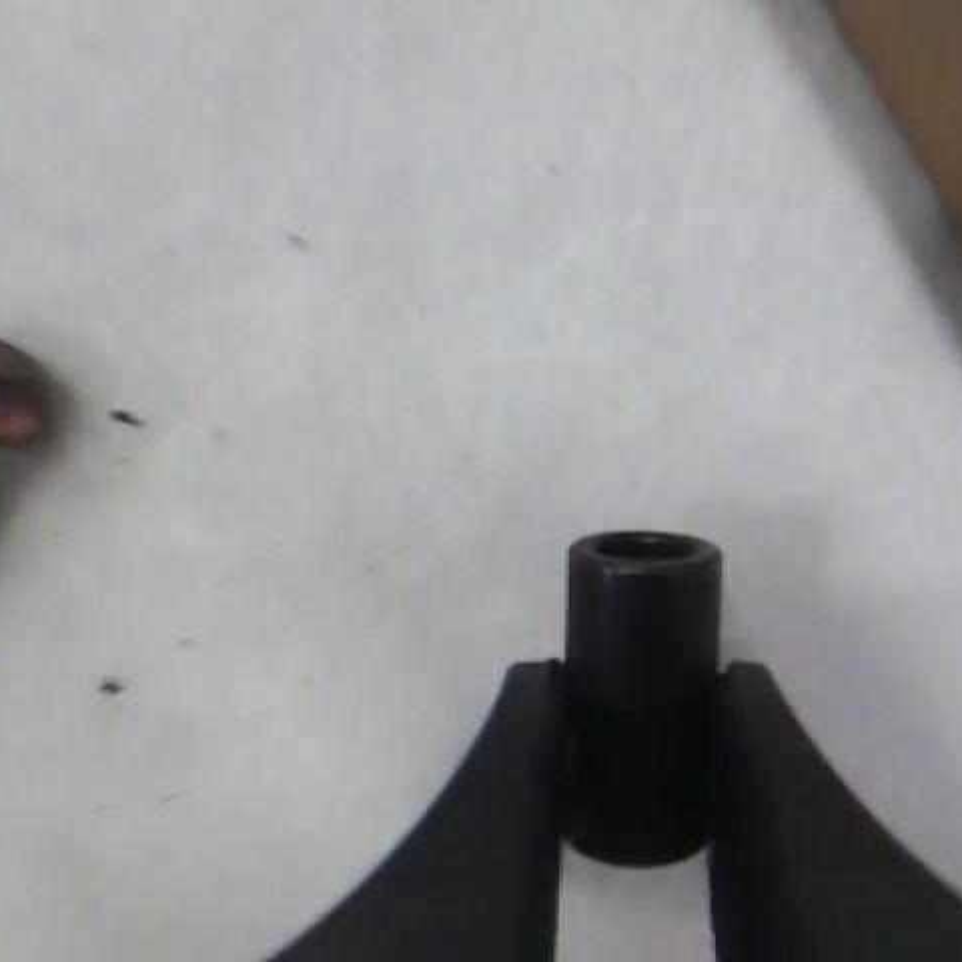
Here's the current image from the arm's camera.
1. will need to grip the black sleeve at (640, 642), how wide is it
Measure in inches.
approximately 0.6 in
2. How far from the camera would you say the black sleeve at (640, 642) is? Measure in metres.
approximately 0.105 m
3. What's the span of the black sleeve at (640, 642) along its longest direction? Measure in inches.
approximately 1.5 in
